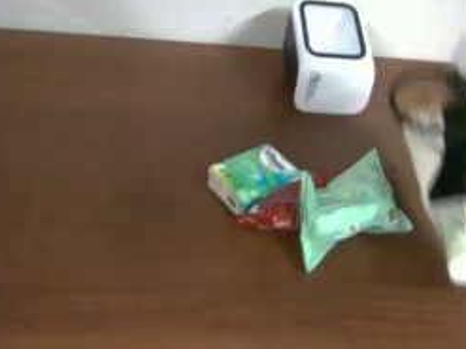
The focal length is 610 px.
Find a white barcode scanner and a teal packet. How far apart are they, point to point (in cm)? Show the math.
White barcode scanner: at (327, 53), depth ≈ 69.0 cm
Teal packet: at (348, 210), depth ≈ 55.1 cm
Offset across the image ≈ 16.4 cm
Depth offset = 69.0 - 55.1 = 13.9 cm
Total distance = sqrt(offset across the image^2 + depth offset^2) = sqrt(16.4^2 + 13.9^2) = 21.5 cm
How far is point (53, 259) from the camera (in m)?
0.503
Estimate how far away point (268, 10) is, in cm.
77.5
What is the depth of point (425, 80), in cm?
80.9
